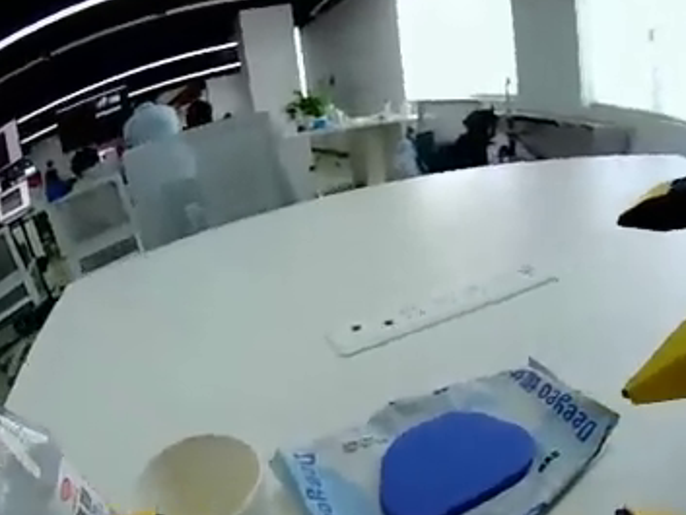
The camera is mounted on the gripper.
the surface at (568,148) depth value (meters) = 2.19
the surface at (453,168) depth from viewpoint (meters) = 2.57
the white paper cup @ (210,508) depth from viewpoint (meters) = 0.19
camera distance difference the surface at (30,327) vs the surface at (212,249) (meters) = 1.57
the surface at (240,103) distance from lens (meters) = 5.79
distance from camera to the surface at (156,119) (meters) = 2.29
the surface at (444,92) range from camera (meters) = 3.79
